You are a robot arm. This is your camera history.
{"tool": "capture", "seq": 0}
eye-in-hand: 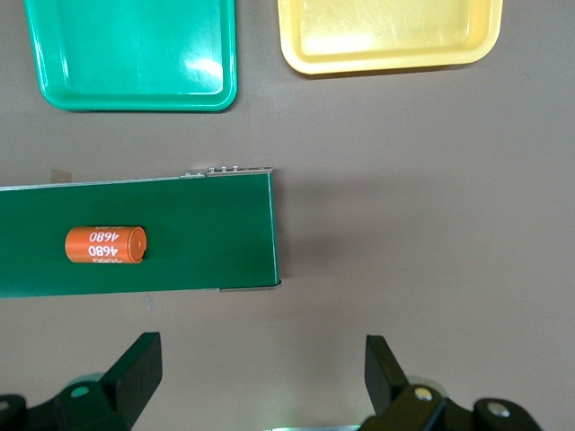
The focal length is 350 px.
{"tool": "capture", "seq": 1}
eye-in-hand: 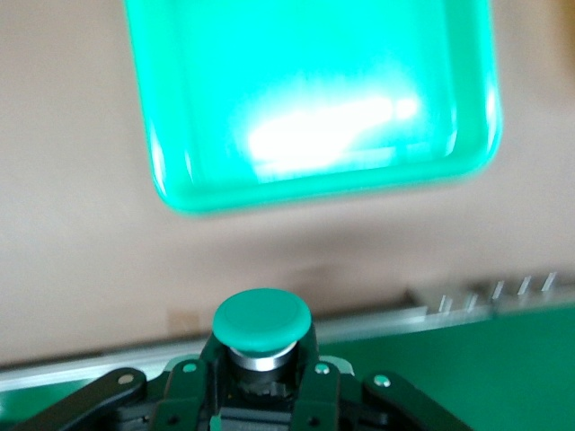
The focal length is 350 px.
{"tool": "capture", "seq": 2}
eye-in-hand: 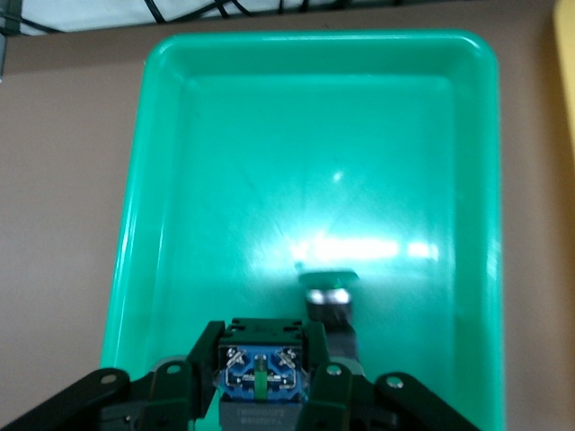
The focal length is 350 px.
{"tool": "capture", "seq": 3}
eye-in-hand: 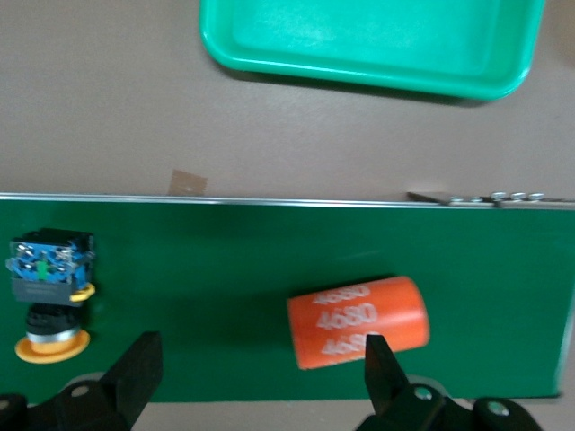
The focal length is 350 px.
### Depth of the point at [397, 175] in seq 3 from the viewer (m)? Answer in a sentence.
Its depth is about 0.301 m.

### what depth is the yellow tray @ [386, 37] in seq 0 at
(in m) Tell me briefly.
About 0.443 m from the camera.

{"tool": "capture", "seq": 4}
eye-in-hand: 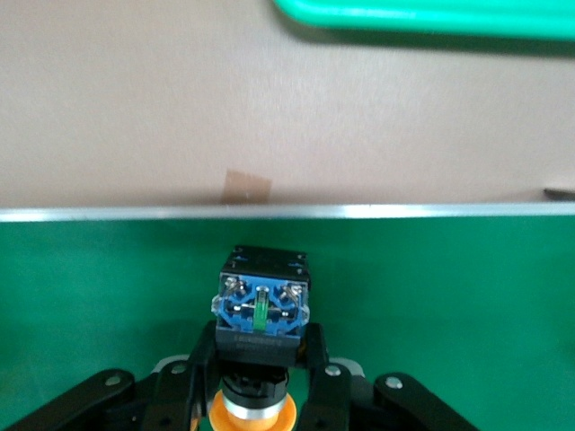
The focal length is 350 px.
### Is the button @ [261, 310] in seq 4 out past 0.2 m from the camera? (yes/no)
no

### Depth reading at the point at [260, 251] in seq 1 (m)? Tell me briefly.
Depth: 0.289 m.

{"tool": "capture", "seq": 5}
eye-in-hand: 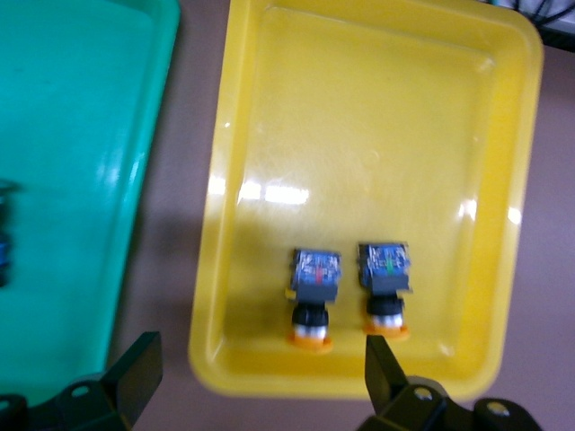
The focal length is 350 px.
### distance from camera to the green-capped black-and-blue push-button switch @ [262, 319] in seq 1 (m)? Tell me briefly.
Roughly 0.134 m from the viewpoint.

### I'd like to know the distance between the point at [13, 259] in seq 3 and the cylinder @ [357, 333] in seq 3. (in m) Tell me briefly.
Roughly 0.214 m in a straight line.

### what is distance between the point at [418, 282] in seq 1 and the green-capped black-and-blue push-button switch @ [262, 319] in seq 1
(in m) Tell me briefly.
~0.179 m

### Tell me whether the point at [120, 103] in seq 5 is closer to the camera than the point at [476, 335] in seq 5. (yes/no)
yes

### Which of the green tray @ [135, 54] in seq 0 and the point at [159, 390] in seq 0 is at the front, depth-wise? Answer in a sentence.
The green tray @ [135, 54] in seq 0 is nearer the lens.

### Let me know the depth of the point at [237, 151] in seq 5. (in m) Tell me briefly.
Maybe 0.272 m.

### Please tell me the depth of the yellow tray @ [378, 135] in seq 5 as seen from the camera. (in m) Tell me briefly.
About 0.303 m.

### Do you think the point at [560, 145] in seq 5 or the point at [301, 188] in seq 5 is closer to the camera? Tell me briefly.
Going with the point at [301, 188] in seq 5.

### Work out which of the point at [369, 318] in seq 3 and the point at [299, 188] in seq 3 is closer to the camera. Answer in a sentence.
That would be the point at [369, 318] in seq 3.

